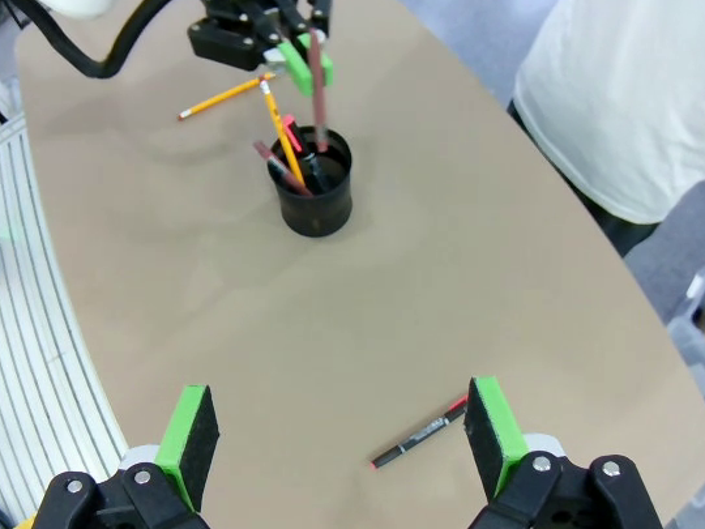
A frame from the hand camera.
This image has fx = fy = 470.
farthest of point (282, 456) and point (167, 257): Point (167, 257)
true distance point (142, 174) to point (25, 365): 14.5 inches
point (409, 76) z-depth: 23.9 inches
